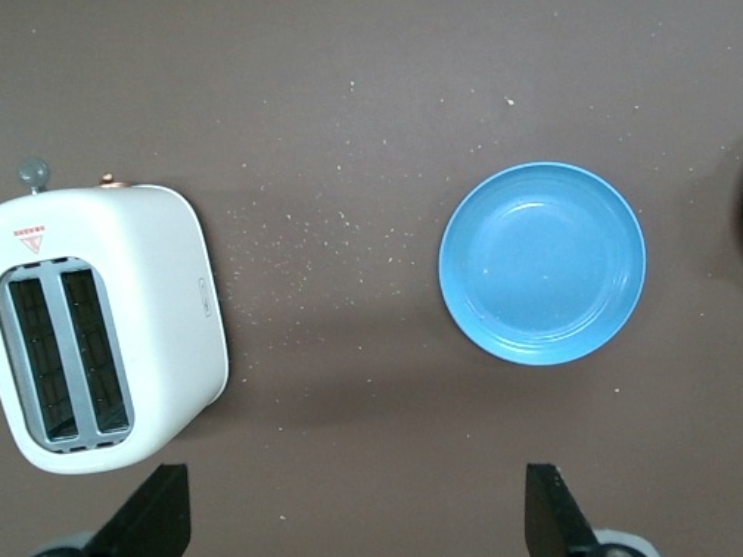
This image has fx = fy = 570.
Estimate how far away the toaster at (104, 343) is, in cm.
43.6
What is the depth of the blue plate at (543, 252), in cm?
55.0
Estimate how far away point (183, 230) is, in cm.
52.5
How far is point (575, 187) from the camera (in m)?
0.549
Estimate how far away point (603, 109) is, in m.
0.554
